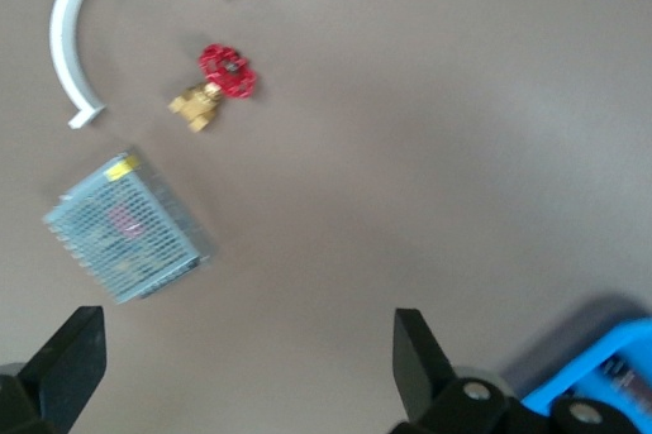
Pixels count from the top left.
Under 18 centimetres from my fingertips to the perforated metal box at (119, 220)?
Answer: No.
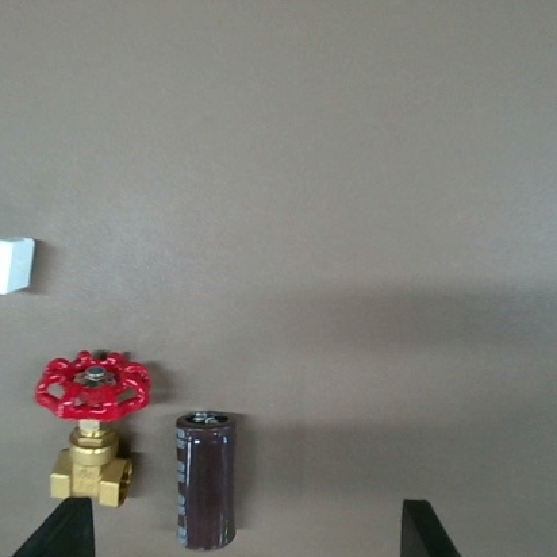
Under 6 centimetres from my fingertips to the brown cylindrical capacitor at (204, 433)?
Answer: No.
